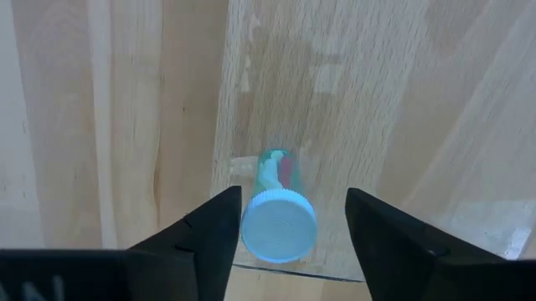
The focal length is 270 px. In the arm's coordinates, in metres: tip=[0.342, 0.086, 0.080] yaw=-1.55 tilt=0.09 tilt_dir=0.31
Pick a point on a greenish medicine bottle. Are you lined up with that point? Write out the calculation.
Greenish medicine bottle: pixel (279, 219)
Where the gripper would land: (295, 200)
Gap right in the image ≈ -0.007 m
Gap up in the image ≈ 0.000 m
Image right, in the arm's axes = (cos(yaw), sin(yaw)) = (cos(-1.55), sin(-1.55)) = (0.021, -1.000)
Image up, in the arm's axes = (-sin(yaw), cos(yaw)) = (1.000, 0.021)
Move = gap right · image right + gap up · image up = -0.007 · (0.021, -1.000) + 0.000 · (1.000, 0.021) = (0.000, 0.007) m
New position = tip + move = (0.342, 0.086) + (0.000, 0.007) = (0.342, 0.093) m
Length of the move = √(0.000² + 0.007²) = 0.007 m
Lined up (within 0.02 m)? 0.007 < 0.02, so yes
